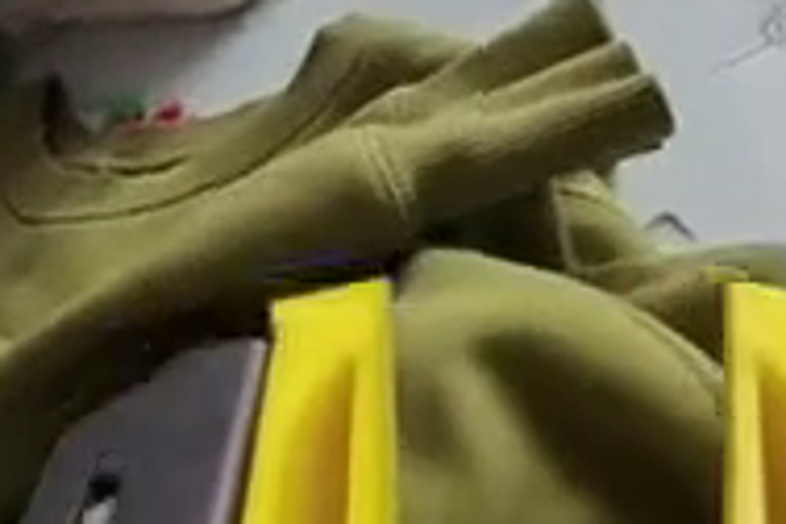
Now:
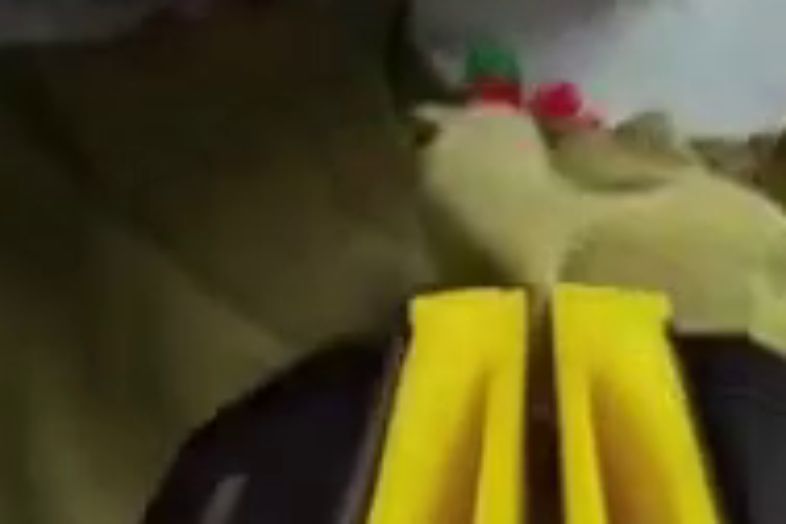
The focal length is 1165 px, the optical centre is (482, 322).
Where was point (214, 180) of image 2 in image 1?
out of view
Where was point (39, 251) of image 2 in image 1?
out of view
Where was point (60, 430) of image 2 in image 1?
out of view
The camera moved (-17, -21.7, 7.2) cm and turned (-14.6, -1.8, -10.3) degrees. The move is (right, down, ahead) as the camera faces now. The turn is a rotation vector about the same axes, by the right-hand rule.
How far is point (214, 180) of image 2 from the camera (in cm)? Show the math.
Match in image 1: out of view, so can't triangulate
Depth by eye ≈ 58.9 cm
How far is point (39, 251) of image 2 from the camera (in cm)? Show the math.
Match in image 1: out of view, so can't triangulate
Depth by eye ≈ 58.7 cm
